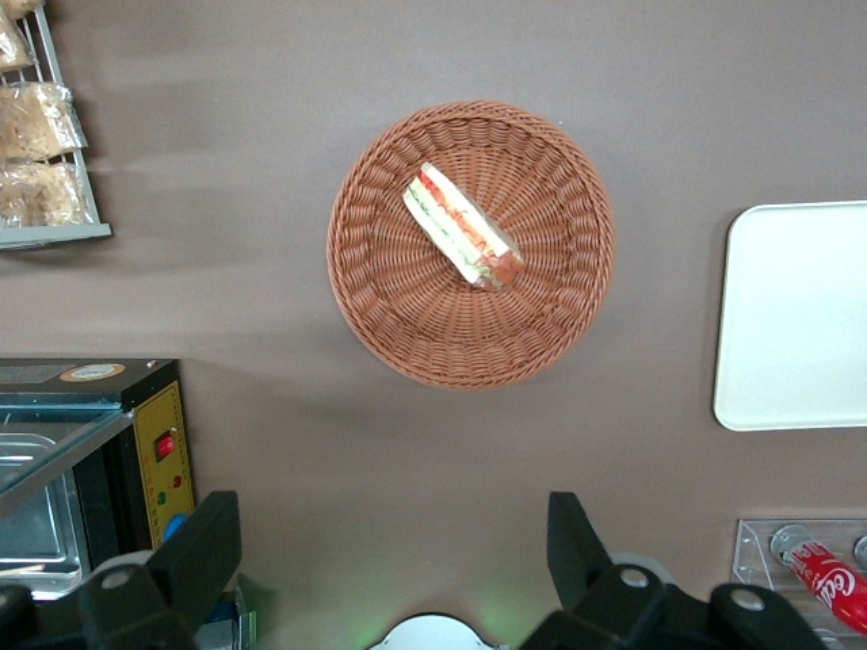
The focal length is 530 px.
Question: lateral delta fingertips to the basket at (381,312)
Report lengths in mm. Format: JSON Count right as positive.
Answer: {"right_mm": -48}

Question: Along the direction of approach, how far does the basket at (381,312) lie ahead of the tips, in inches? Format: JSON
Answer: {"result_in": 16.9}

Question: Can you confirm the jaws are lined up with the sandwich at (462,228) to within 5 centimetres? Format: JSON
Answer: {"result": false}

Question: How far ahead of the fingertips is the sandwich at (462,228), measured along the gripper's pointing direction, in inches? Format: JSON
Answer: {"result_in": 13.5}

